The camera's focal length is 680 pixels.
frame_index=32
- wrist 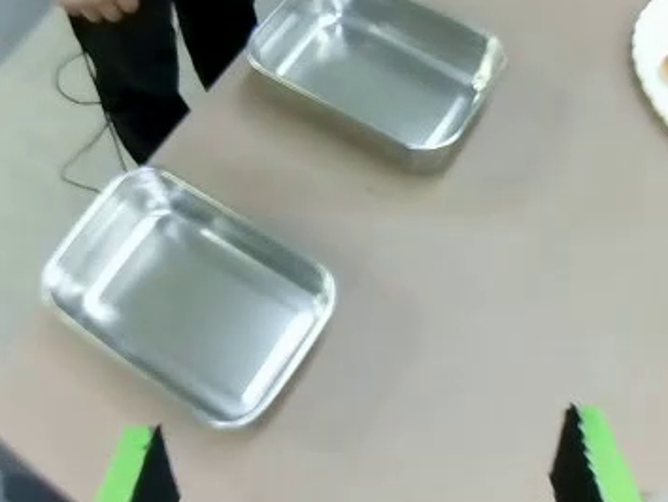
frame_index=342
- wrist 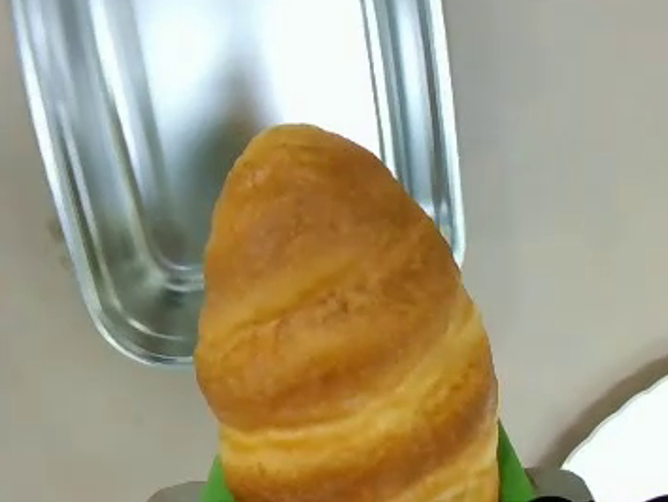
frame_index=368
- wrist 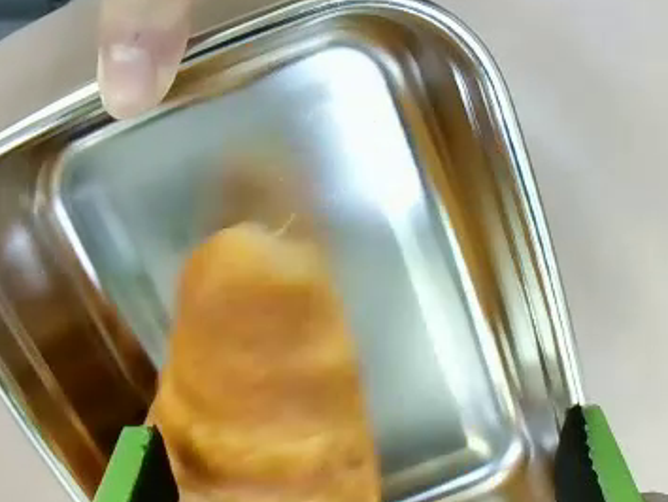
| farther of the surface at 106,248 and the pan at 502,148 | The surface at 106,248. |
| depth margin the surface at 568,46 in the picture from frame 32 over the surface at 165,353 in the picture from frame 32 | 10.1 cm. |
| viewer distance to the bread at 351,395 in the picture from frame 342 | 9.9 cm. |
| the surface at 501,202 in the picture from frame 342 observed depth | 28.3 cm. |
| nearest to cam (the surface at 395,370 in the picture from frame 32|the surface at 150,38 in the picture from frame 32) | The surface at 395,370 in the picture from frame 32. |
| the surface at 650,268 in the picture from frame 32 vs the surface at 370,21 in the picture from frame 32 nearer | The surface at 650,268 in the picture from frame 32. |
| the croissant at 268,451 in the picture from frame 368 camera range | 14.8 cm. |
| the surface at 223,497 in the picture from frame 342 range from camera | 11.4 cm. |
